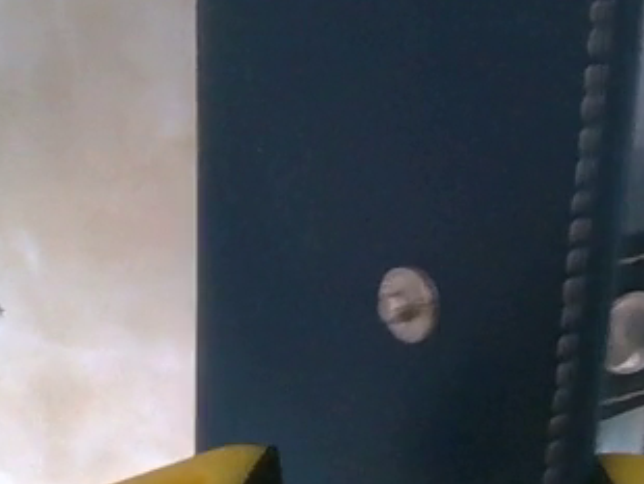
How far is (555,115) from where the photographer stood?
76 millimetres

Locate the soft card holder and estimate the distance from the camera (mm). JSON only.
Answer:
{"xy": [399, 102], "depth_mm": 92}

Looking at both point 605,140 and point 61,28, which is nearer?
point 605,140

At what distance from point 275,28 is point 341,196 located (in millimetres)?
25

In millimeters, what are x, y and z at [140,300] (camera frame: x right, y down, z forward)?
(-33, 11, 159)

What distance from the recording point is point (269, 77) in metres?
0.11

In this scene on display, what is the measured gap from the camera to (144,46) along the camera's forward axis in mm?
146

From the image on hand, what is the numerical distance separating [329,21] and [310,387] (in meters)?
0.05

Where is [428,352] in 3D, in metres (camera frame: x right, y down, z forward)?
(0.012, 0.013, 0.095)

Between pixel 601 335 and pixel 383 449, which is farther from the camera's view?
pixel 383 449

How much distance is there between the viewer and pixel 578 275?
0.254 ft

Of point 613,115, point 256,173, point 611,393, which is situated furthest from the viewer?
point 256,173

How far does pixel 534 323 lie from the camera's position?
8.2 cm

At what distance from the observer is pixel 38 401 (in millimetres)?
175

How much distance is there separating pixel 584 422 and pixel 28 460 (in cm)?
13.4

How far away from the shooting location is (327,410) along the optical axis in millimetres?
111

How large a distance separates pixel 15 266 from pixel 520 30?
124 millimetres

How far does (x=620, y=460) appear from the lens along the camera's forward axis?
0.09m
